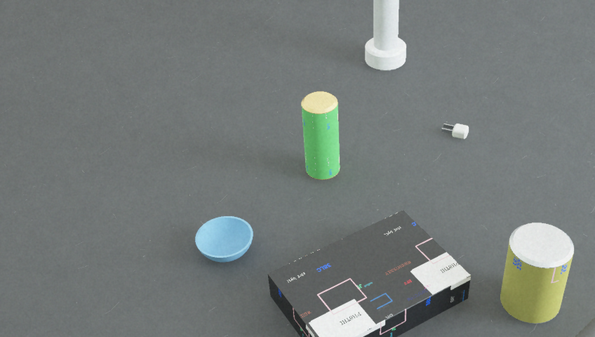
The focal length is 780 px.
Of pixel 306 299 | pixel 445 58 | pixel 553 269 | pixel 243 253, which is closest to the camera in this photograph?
pixel 553 269

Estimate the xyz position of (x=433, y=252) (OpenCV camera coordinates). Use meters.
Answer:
(0.177, 0.109, 1.007)

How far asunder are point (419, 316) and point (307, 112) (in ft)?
1.10

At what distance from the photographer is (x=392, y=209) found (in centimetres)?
113.8

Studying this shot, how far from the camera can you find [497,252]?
1.06 meters

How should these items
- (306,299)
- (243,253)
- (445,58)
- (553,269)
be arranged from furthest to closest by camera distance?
1. (445,58)
2. (243,253)
3. (306,299)
4. (553,269)

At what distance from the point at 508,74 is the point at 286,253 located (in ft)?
1.88

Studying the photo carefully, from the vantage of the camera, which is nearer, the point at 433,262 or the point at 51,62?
the point at 433,262

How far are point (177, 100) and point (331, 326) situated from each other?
24.09 inches

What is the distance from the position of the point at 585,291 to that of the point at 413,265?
0.23m

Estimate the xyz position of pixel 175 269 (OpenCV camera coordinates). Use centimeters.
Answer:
(-16.8, 14.0, 107.2)

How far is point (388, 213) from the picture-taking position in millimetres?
1133

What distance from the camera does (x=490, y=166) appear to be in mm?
1198

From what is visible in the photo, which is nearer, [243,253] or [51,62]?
[243,253]

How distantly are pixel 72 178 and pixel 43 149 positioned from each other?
10.5cm

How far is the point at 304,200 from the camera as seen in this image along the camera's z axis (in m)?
1.16

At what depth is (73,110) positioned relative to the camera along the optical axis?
1.38 meters

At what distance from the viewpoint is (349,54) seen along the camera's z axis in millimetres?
1467

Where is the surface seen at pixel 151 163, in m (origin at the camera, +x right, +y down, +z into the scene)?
(-0.236, -0.009, 1.254)

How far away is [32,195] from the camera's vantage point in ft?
3.97

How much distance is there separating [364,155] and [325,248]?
0.26 m

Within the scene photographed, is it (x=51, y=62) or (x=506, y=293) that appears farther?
(x=51, y=62)

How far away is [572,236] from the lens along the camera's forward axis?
107.5 cm
